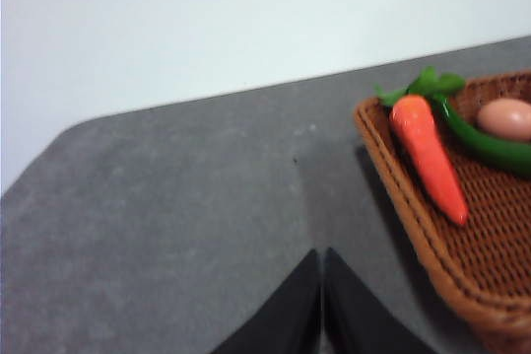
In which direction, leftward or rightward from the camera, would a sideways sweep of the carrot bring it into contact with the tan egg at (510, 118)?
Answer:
rightward
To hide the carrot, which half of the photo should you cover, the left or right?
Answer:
right
